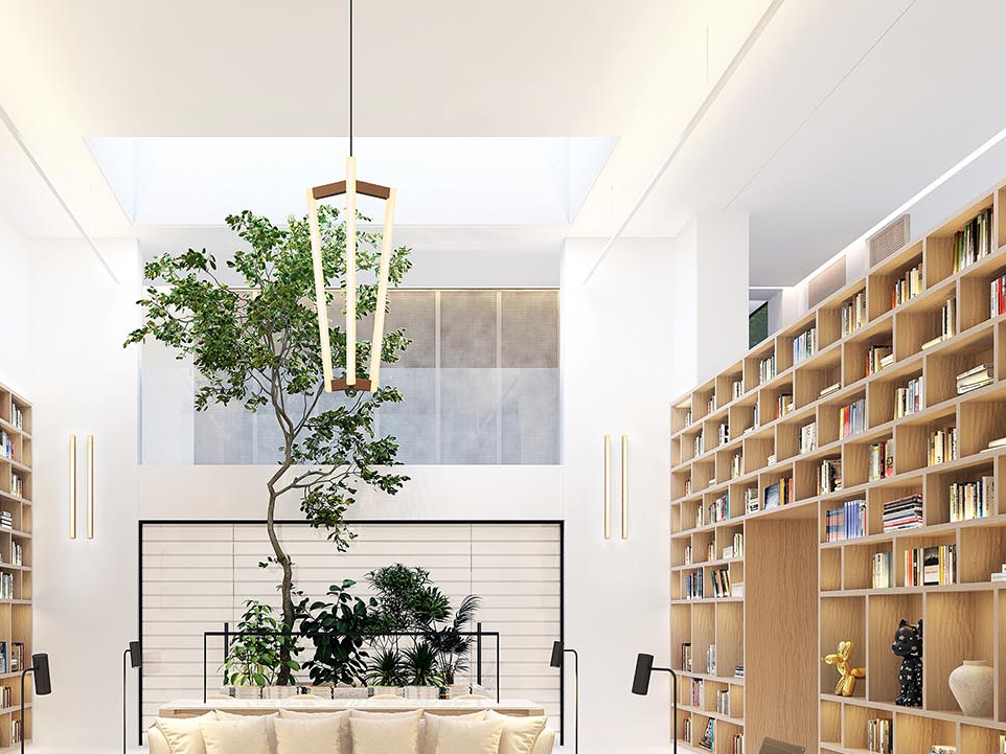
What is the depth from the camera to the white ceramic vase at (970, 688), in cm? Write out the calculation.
Edges: (970, 660), (970, 717)
Actual size across the line of sight ~ 33.7 cm
Size in the image = 717 - 660 = 57 px
Focal length ~ 1240 px
Depth = focal length * actual size / size in the image = 1240 * 33.7 / 57 = 733.1 cm
